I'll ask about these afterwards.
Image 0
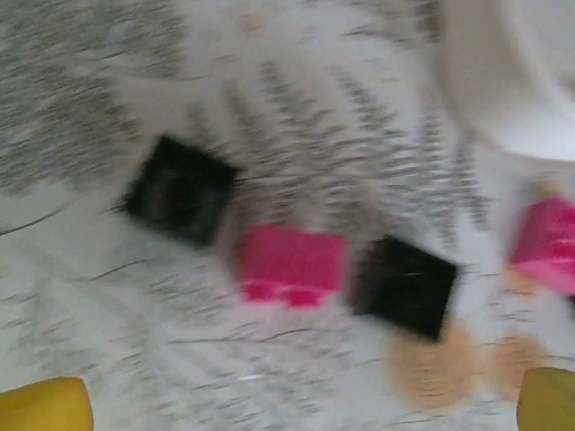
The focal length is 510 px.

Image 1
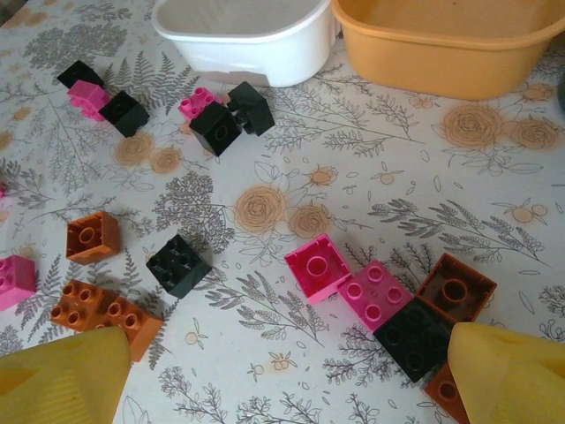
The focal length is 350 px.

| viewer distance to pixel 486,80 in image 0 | 0.20 m |
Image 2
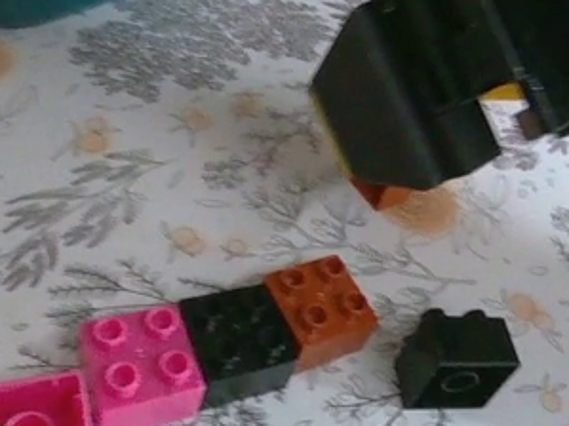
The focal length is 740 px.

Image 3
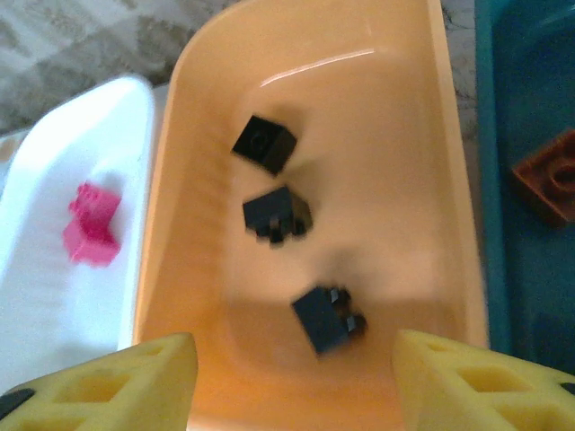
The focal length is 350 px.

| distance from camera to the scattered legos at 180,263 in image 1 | 0.23 m |
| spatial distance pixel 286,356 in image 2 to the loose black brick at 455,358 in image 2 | 0.05 m |
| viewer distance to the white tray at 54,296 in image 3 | 0.29 m |
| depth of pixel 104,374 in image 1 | 0.08 m |
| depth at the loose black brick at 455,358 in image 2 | 0.24 m |
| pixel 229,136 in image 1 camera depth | 0.30 m |
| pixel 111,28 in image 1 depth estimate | 0.42 m |
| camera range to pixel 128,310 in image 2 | 0.26 m |
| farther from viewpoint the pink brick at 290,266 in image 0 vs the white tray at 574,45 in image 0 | the white tray |
